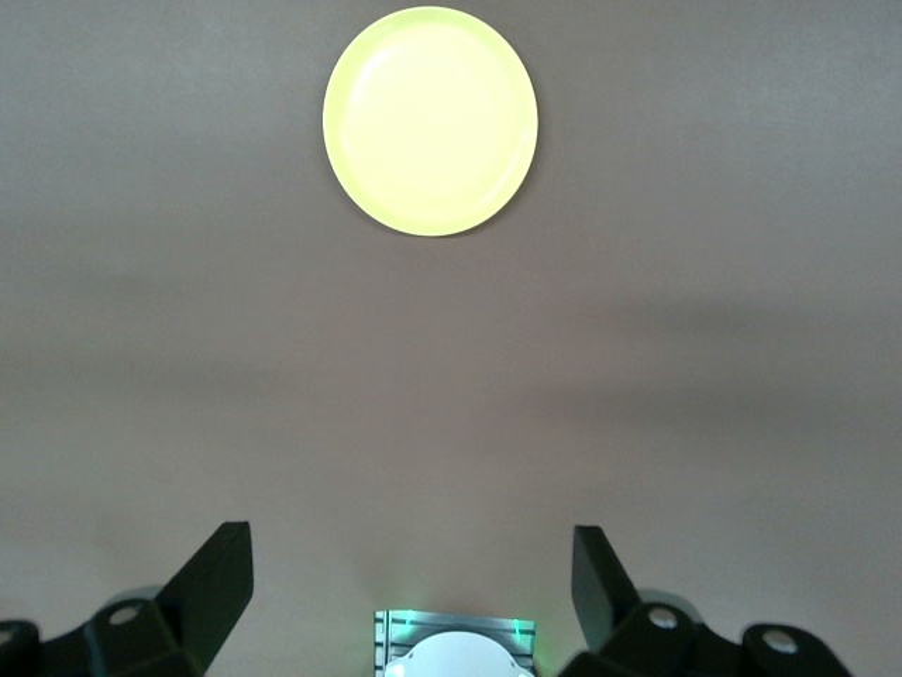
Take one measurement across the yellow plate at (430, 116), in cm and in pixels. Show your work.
Real span ~ 18.6 cm
Edge pixels: (323, 122), (537, 122)
Span in the image = 537 - 323 = 214 px
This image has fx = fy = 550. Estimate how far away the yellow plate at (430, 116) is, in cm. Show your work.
Depth = focal length * real span / span in the image = 550 * 18.6 / 214 = 47.8 cm
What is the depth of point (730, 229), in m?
0.497
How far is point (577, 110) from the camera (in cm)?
47.4
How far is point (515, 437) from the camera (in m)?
0.571
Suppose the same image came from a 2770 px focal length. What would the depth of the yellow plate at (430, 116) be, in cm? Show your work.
Depth = focal length * real span / span in the image = 2770 * 18.6 / 214 = 240.8 cm
